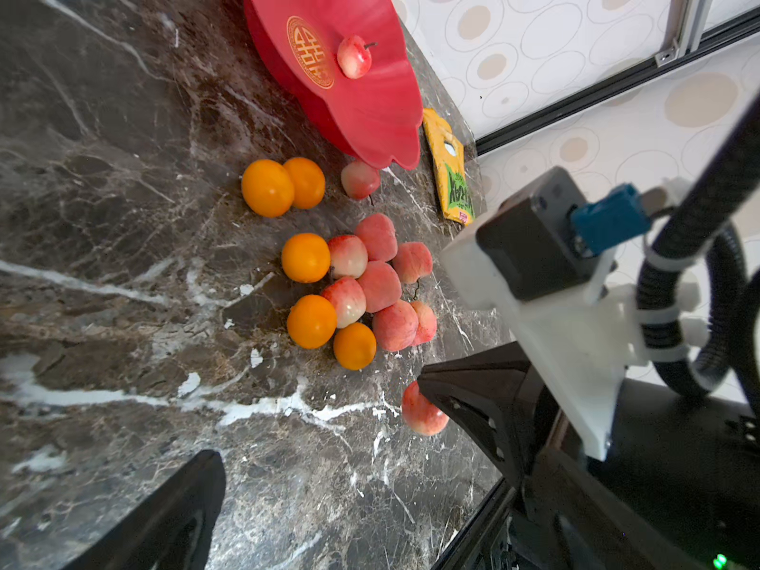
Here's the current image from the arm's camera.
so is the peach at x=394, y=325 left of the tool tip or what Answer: No.
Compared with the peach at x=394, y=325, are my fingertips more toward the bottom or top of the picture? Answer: Bottom.
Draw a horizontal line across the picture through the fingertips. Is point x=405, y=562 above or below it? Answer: Below.
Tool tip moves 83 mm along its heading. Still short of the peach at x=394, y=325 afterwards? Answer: Yes.
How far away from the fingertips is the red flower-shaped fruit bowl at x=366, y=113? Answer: 339 mm.
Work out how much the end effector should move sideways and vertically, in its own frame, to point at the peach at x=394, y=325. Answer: 16 mm right / 63 mm down.
